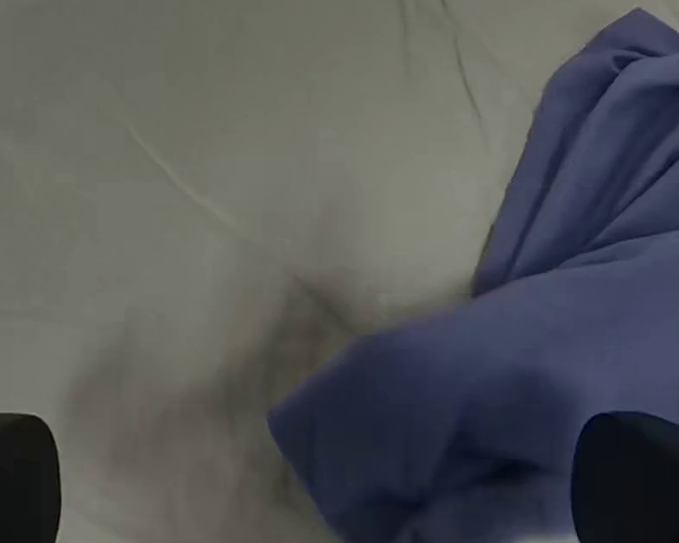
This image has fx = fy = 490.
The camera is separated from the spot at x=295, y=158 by 235 mm.
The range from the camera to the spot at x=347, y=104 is 258 mm.
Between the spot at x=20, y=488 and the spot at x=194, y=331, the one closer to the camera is the spot at x=20, y=488.
